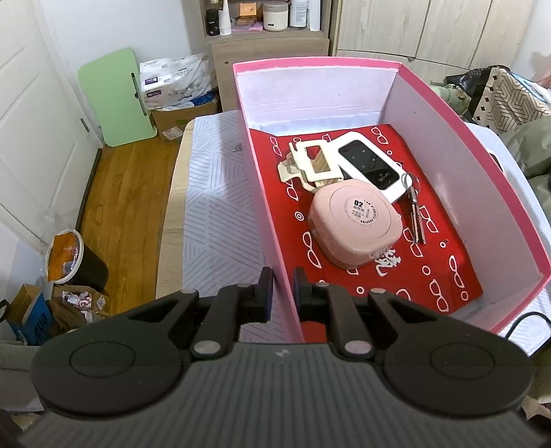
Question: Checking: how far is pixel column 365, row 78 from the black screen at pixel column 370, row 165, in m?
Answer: I'd say 0.112 m.

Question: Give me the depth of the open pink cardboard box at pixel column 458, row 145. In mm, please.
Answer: Its depth is about 211 mm.

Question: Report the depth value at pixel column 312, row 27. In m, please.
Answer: Roughly 0.829 m.

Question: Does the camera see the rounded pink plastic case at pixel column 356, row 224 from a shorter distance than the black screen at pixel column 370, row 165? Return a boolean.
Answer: True

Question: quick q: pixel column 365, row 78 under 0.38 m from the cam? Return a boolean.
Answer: True

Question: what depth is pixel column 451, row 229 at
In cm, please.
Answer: Its depth is about 23.4 cm.

